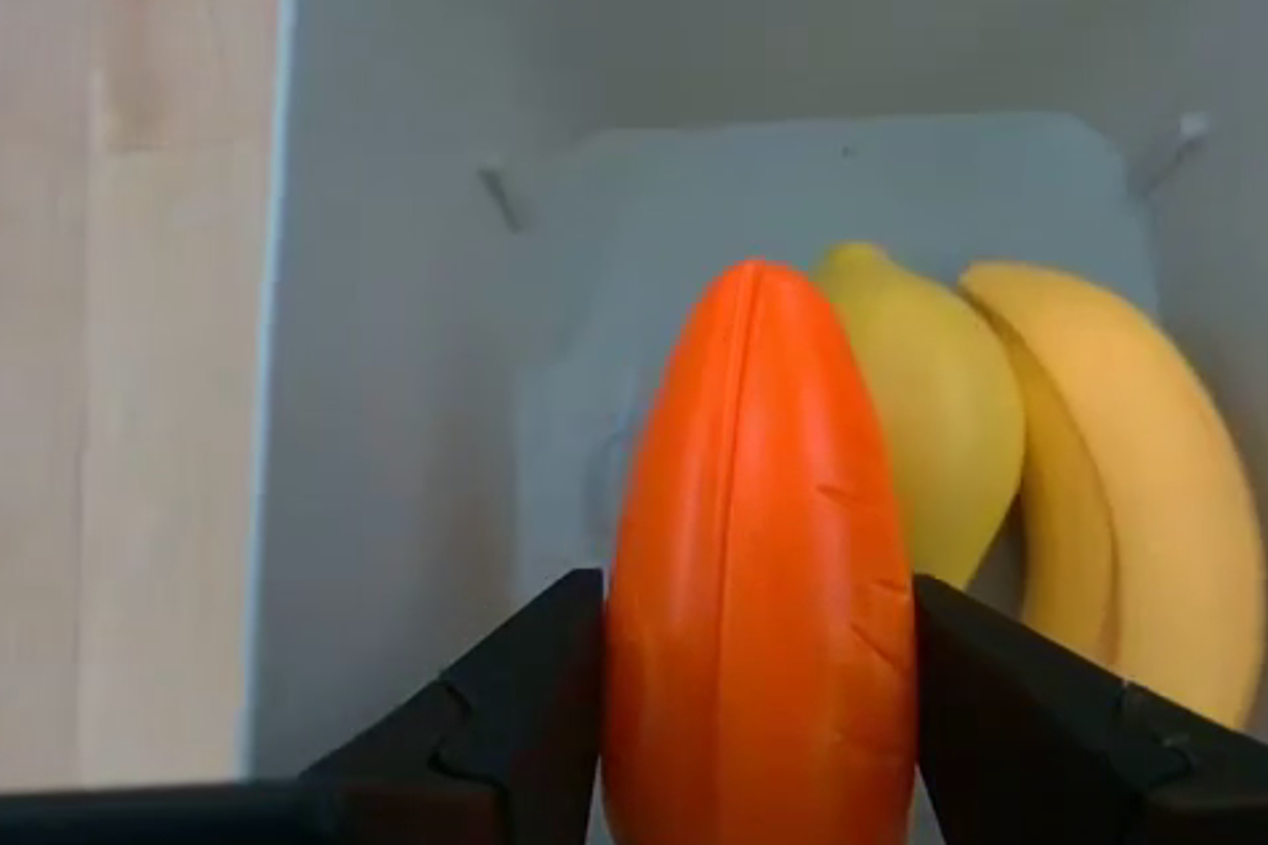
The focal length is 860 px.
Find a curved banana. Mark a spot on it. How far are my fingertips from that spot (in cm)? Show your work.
Where the fingertips would meet: pixel (767, 621), depth: about 11.0 cm
Curved banana: pixel (1186, 623), depth: about 12.1 cm
Forward = object depth - fingertip depth = 12.1 - 11.0 = 1.1 cm
Right of the fingertips: about 6.1 cm
Down from the fingertips: about 0.3 cm
Distance = sqrt(forward^2 + right^2 + down^2) = sqrt(1.1^2 + 6.1^2 + 0.3^2) = 6.2 cm
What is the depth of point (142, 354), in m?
0.166
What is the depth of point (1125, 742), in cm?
6.5
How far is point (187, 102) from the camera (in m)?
0.176
